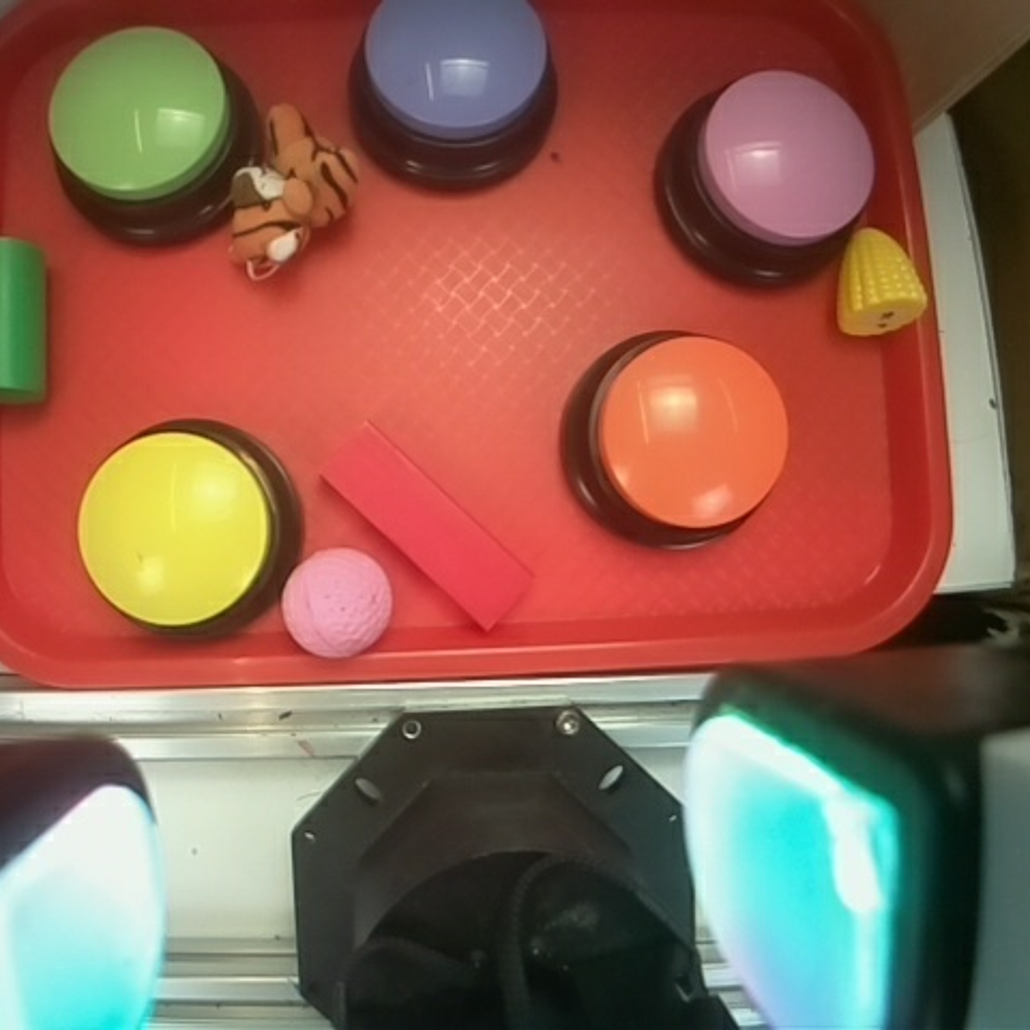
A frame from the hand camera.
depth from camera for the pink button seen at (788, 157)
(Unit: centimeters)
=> 26.0 cm
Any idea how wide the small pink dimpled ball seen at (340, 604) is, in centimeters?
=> 4.1 cm
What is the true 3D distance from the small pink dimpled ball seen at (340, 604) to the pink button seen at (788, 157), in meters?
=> 0.240 m
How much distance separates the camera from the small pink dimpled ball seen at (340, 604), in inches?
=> 10.2 in
